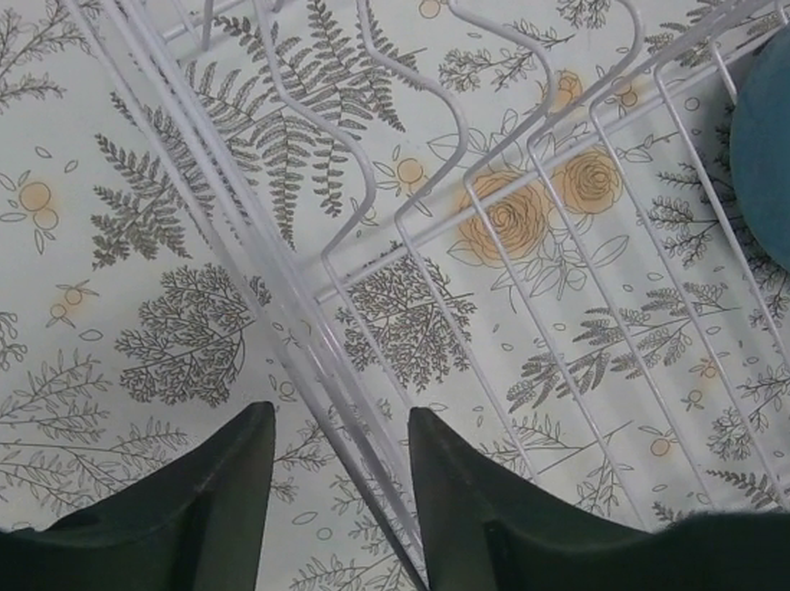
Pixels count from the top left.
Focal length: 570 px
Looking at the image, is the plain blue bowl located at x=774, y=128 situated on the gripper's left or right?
right
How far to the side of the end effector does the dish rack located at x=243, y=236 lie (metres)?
left 0.042 meters
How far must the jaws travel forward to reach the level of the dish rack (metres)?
0.106 meters
